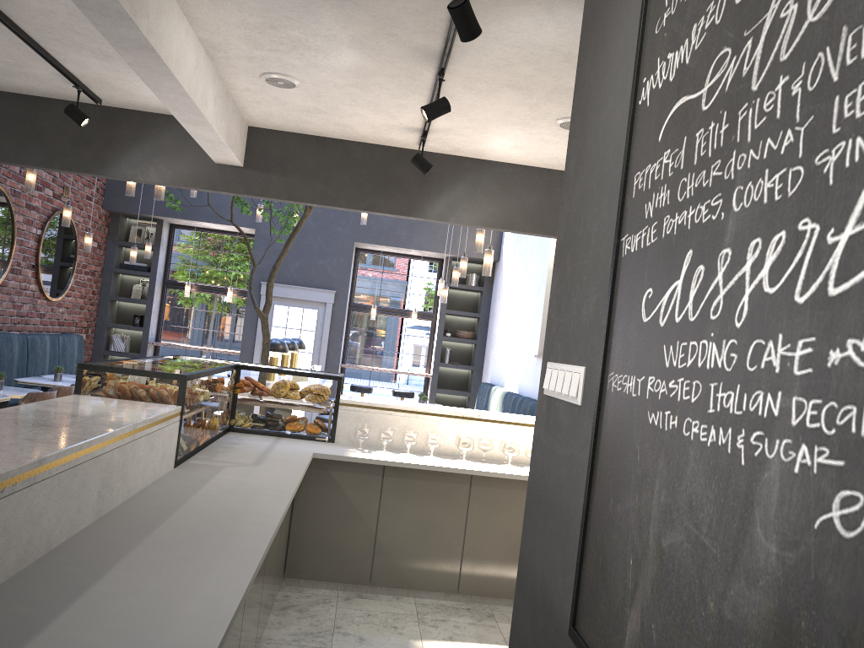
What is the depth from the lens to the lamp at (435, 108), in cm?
383.6
